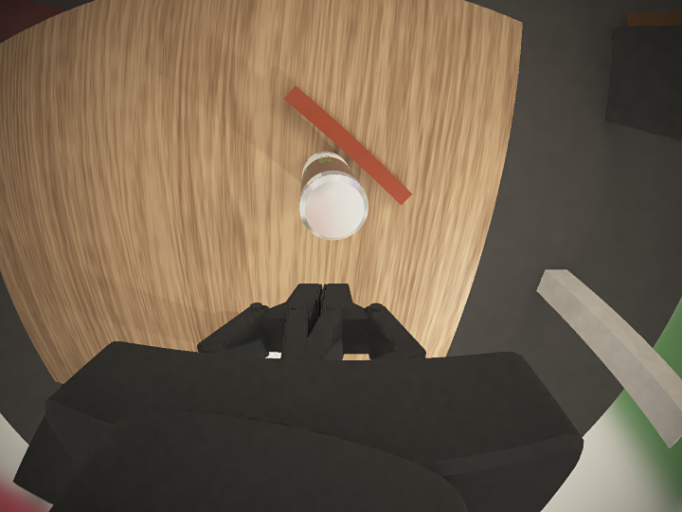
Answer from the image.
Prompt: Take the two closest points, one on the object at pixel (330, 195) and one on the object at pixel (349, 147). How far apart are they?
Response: Approximately 0.7 cm.

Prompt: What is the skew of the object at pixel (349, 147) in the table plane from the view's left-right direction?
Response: Approximately 43°.

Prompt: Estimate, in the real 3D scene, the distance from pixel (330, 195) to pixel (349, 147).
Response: Approximately 12.5 cm.

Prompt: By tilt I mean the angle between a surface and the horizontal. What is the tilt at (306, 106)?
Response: Approximately 0°.

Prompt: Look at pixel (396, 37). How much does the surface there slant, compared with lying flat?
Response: Approximately 0°.

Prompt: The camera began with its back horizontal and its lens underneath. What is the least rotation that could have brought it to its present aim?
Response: Approximately 28°.

